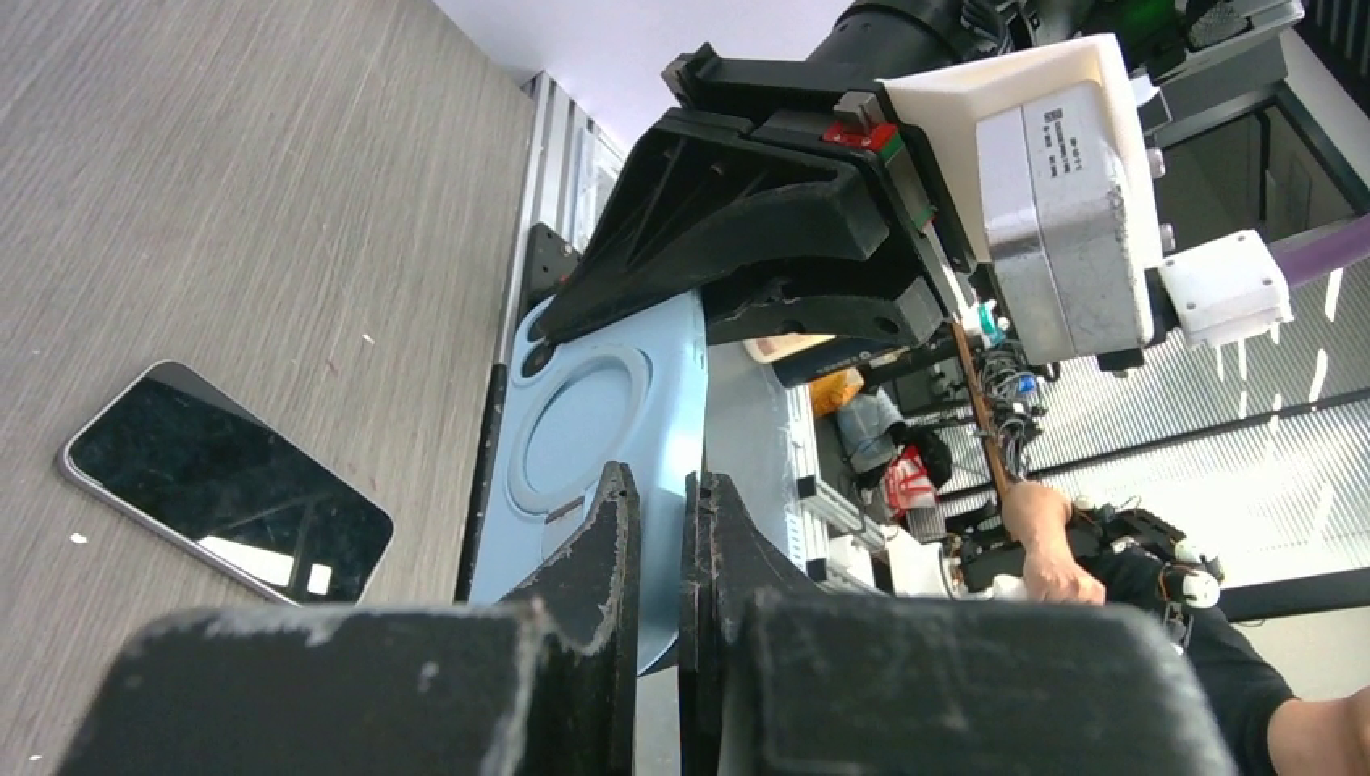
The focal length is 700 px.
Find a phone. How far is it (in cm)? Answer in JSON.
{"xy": [178, 456], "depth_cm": 32.0}
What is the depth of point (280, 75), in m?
0.448
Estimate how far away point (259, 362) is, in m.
0.375
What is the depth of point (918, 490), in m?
3.841
